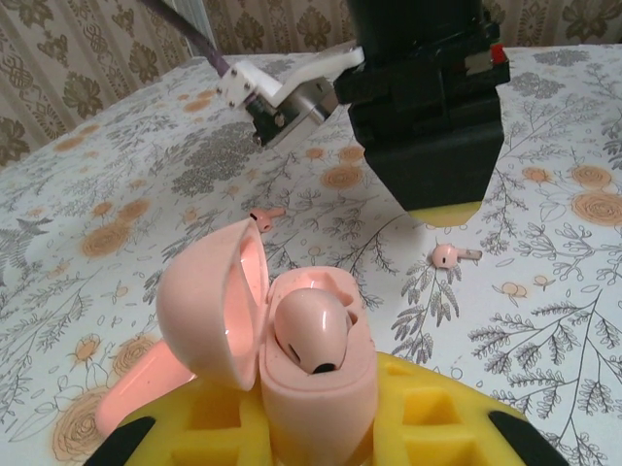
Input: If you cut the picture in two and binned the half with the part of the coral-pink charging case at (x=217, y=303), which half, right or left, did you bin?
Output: Left
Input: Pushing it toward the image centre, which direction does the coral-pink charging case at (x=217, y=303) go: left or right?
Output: Right
